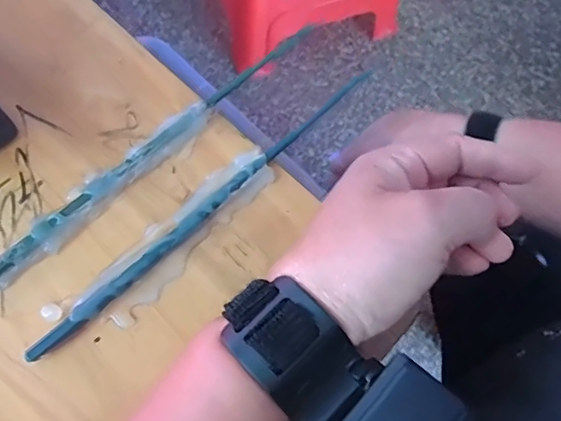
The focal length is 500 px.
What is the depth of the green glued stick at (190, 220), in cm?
26.9
